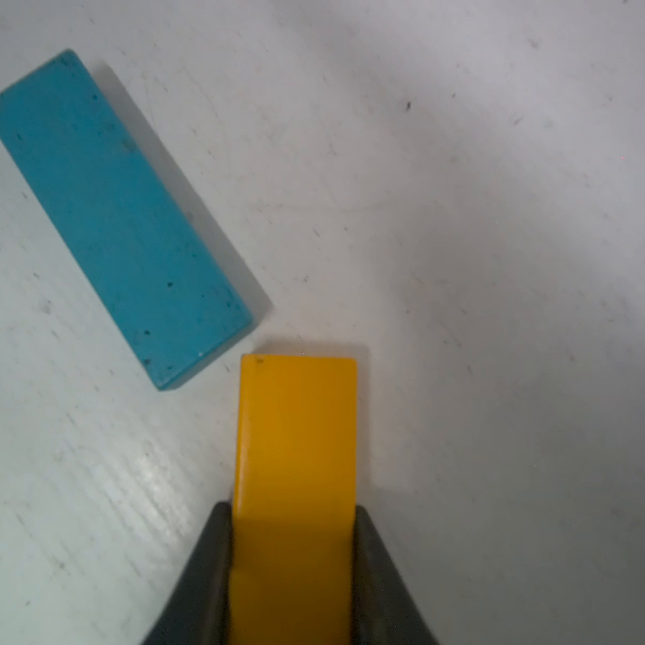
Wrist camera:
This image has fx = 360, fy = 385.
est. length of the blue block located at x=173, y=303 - 3.4 inches
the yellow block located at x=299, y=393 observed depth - 3.4 inches
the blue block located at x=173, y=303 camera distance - 3.6 inches
